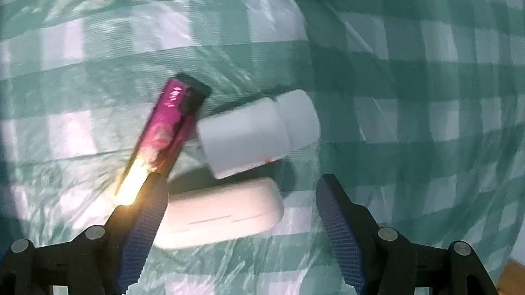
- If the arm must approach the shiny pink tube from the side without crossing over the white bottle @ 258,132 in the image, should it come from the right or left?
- left
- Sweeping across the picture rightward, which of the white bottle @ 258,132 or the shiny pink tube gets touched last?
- the white bottle
